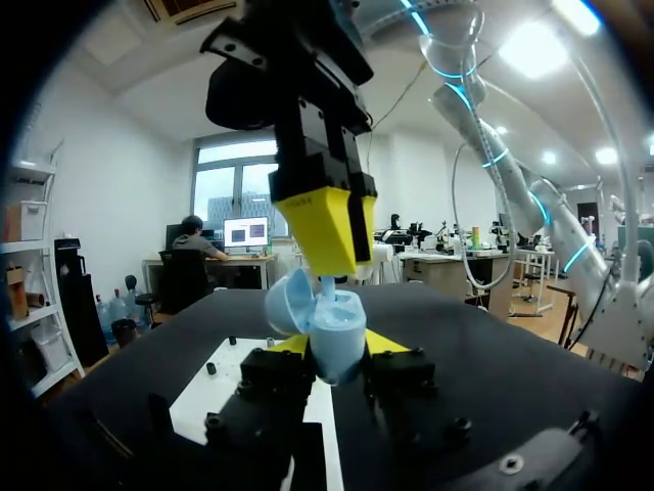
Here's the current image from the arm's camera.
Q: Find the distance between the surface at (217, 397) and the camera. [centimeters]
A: 15.2cm
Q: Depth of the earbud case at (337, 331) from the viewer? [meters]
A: 0.079m
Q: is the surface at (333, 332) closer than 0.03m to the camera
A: nope
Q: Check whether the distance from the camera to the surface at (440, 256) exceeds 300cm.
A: nope
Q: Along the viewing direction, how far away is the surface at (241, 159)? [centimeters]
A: 274.9cm
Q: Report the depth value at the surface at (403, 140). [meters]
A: 2.731m
